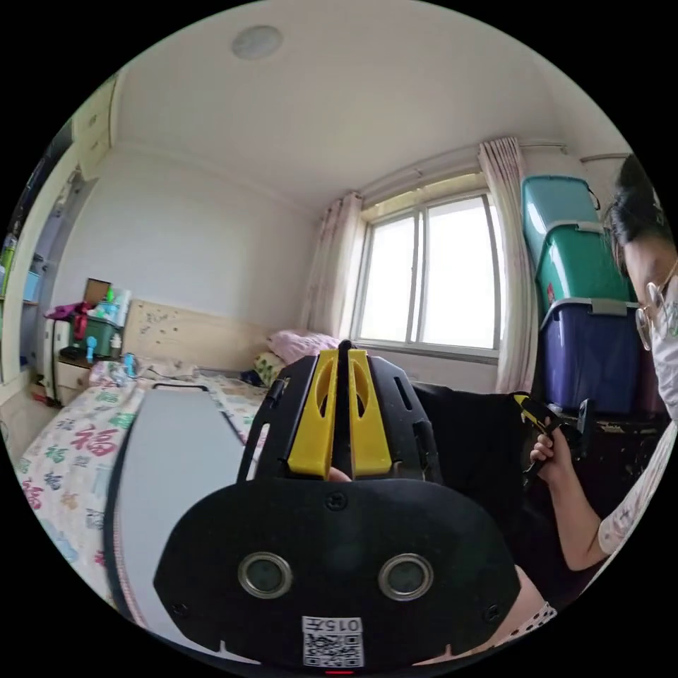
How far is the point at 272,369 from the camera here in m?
2.206

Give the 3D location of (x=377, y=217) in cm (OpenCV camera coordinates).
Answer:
(60.7, -214.4, 286.2)

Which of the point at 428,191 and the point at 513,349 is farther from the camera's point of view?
the point at 428,191

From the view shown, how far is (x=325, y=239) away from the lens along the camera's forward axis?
2998mm

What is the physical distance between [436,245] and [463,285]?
26.12 inches

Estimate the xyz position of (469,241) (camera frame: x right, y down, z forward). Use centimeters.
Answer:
(146.1, -118.8, 179.6)

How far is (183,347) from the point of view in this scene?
212.5 centimetres

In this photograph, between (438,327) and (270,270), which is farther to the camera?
(270,270)

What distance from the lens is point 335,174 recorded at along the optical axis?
236.9 centimetres

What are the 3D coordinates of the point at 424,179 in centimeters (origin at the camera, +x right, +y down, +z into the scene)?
(115.6, -232.4, 202.6)

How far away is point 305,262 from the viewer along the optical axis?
3424 mm

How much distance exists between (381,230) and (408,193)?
0.747 meters

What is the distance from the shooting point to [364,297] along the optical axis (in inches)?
114.40

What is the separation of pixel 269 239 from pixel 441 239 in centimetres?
261.2

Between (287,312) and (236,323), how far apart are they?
35.36 inches

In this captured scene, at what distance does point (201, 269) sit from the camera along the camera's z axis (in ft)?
7.433

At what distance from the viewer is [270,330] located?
10.071 feet

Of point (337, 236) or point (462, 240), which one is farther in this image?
point (337, 236)

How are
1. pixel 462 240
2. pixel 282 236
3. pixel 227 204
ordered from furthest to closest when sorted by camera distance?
pixel 282 236 > pixel 227 204 > pixel 462 240

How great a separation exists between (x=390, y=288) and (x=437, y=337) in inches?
38.45

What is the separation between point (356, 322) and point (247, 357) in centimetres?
170.3

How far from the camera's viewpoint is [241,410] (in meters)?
1.430

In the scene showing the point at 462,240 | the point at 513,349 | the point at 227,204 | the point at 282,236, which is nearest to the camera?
the point at 513,349
